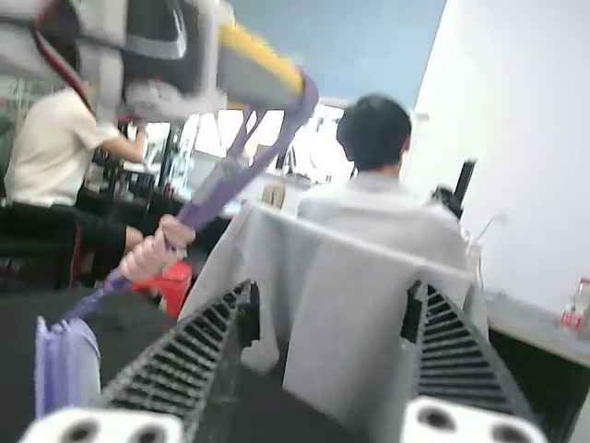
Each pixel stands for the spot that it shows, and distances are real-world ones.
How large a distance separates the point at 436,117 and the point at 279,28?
1.412 m

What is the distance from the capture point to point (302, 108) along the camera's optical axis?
21.1 cm

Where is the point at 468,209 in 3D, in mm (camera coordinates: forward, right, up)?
(2093, 903, 40)

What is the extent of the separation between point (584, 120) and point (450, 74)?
664mm

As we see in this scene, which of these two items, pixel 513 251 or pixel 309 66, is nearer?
pixel 513 251

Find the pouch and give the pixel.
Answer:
(62, 359)

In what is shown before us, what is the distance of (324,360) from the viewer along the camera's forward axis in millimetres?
691

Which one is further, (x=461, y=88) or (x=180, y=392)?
(x=461, y=88)

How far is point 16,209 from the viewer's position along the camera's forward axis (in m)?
1.816

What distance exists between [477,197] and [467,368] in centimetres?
217.6

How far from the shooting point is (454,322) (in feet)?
0.337

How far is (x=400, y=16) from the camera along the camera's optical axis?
244.5 centimetres

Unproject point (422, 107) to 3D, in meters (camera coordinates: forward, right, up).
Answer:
(2.264, 0.727, 0.594)

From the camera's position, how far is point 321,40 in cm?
277.1

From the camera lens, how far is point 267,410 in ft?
1.835

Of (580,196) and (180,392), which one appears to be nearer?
(180,392)

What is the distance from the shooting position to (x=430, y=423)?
2.90 inches

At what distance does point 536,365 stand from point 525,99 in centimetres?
118.8

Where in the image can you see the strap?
(224, 189)
